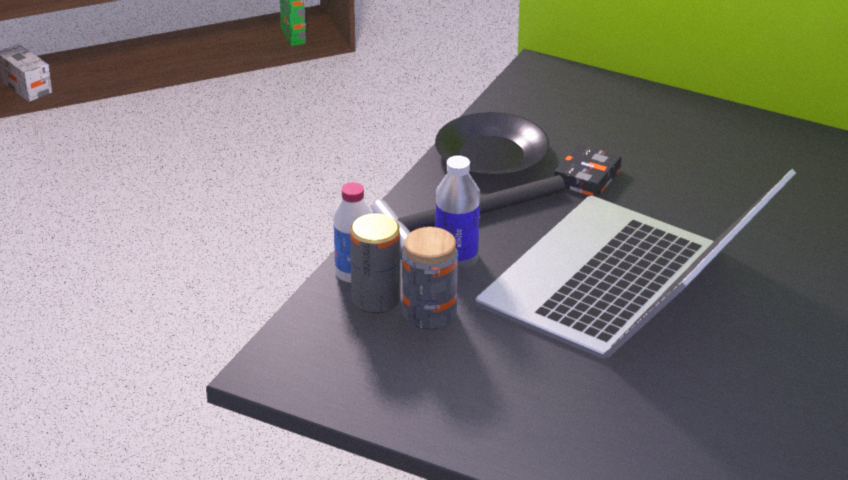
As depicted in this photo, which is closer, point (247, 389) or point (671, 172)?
point (247, 389)

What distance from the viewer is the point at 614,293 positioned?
8.532ft

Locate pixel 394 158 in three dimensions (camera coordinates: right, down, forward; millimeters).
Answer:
(-66, -184, 4345)

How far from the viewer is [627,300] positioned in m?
2.590

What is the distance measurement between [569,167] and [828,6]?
458 millimetres

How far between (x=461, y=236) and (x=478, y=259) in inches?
2.62

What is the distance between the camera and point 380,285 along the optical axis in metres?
2.553

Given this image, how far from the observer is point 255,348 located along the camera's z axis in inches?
99.34

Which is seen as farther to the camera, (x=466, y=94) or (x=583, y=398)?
(x=466, y=94)

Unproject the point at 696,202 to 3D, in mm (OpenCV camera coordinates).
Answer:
(396, -54, 2801)

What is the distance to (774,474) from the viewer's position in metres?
2.329

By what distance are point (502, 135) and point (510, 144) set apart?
26mm

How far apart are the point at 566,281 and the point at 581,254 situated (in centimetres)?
6.7

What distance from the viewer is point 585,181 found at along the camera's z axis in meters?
2.804

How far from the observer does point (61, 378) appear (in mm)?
3713

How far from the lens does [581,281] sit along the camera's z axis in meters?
2.624

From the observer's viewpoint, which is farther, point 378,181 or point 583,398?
point 378,181
